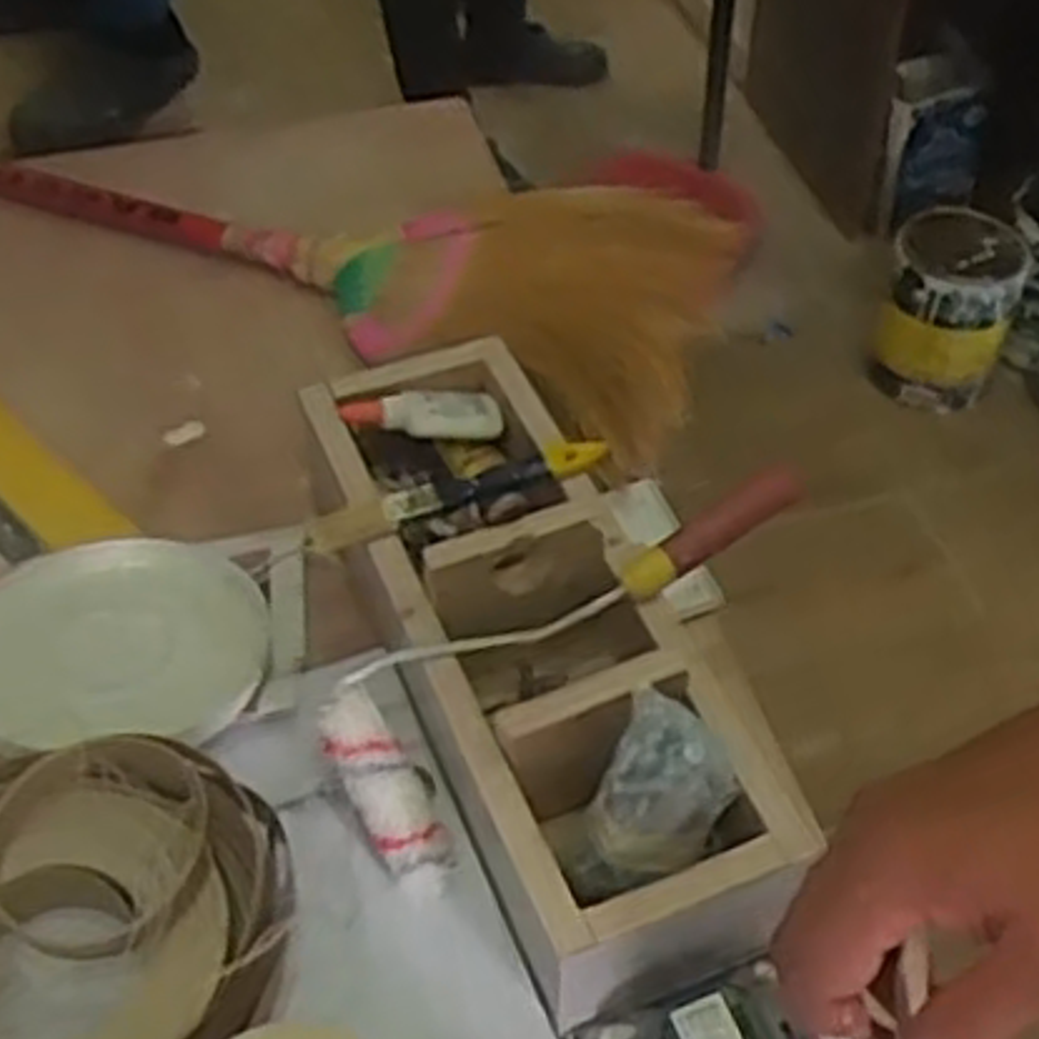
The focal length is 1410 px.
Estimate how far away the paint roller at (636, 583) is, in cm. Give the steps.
Endpoints: (379, 855), (775, 472)
Actual size: about 29.3 cm
Size in the image = sqrt((775 - 379)^2 + (855 - 472)^2) = 551 px
Distance from the camera = focal length * actual size / size in the image = 1410 * 29.3 / 551 = 75.0 cm
